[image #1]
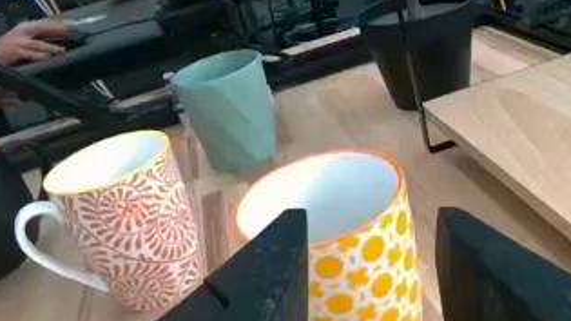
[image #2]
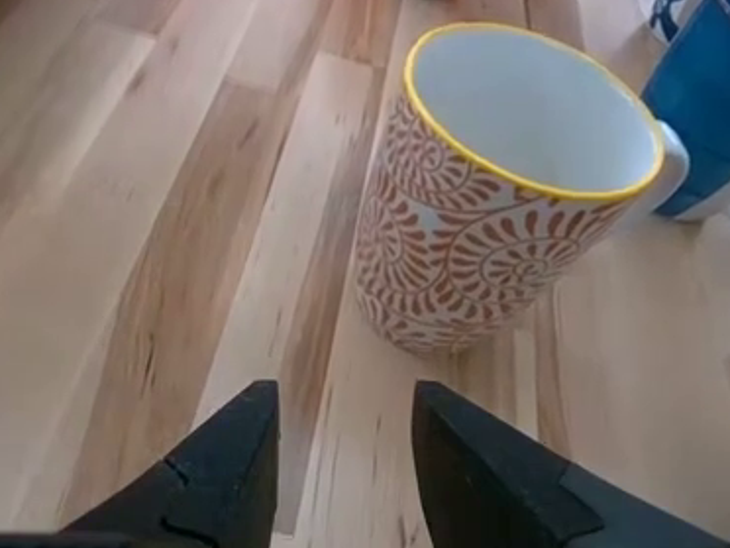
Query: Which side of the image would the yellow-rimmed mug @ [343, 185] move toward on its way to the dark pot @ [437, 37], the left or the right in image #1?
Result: Right.
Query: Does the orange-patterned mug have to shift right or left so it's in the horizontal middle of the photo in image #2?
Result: Left.
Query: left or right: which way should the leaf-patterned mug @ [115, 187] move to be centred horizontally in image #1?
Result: Right.
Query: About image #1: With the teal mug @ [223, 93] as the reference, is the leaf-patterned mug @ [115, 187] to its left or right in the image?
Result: Left.
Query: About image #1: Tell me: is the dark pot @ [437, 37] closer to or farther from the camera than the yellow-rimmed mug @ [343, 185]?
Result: Farther.
